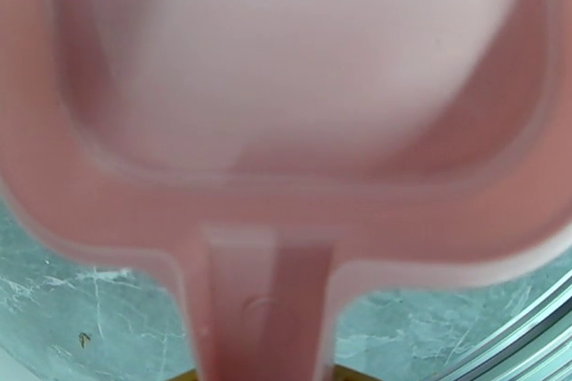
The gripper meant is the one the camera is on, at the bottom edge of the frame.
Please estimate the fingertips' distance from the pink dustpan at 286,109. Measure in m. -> 0.070 m
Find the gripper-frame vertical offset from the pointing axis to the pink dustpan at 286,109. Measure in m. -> 0.056 m up
